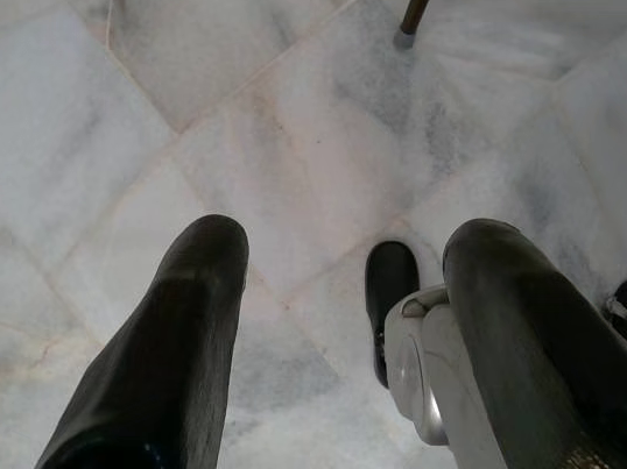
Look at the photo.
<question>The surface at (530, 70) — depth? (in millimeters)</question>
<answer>I'd estimate 618 mm.</answer>
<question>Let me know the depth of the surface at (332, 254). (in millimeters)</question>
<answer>I'd say 646 mm.</answer>
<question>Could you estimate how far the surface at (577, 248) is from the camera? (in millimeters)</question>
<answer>The surface at (577, 248) sits about 623 mm away.</answer>
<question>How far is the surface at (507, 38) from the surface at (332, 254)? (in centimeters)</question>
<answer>approx 37.0 cm</answer>
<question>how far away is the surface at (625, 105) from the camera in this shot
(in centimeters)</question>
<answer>About 61.1 cm from the camera.</answer>
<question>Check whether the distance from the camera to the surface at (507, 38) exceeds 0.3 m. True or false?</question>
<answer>True.</answer>
